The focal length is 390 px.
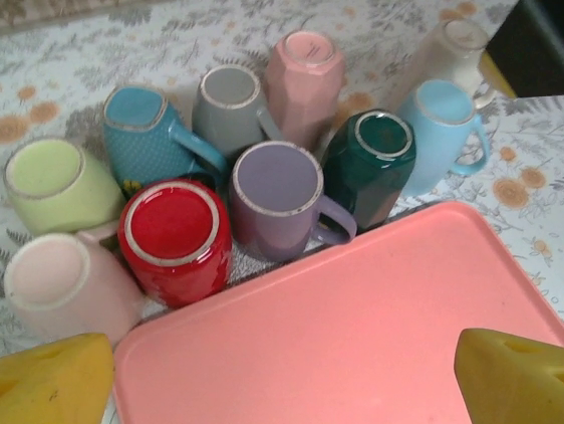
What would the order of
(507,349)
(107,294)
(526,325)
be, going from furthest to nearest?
1. (526,325)
2. (107,294)
3. (507,349)

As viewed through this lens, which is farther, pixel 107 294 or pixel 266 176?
pixel 266 176

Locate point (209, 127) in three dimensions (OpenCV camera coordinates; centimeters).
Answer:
(-6.5, -7.6, 34.7)

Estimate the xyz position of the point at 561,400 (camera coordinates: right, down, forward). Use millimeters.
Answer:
(44, 29, 62)

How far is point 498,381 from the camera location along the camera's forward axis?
0.078 m

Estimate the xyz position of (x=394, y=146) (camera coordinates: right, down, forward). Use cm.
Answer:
(9.0, -5.3, 31.2)

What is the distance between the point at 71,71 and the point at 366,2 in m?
0.427

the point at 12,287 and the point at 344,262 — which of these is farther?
the point at 344,262

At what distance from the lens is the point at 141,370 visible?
317mm

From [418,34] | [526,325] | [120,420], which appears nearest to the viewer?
[120,420]

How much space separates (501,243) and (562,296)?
0.255 feet

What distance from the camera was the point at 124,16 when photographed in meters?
0.519

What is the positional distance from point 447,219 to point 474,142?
4.89 inches

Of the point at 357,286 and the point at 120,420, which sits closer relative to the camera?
the point at 120,420

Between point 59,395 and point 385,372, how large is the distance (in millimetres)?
310

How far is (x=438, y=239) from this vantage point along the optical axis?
399mm

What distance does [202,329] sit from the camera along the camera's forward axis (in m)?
0.337

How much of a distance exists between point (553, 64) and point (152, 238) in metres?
0.269

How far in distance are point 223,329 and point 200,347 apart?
24mm

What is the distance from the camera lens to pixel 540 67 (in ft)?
0.686

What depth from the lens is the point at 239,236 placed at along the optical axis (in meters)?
0.354

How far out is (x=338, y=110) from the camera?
0.476 metres

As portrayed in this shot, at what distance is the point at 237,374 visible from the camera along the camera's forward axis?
323 mm
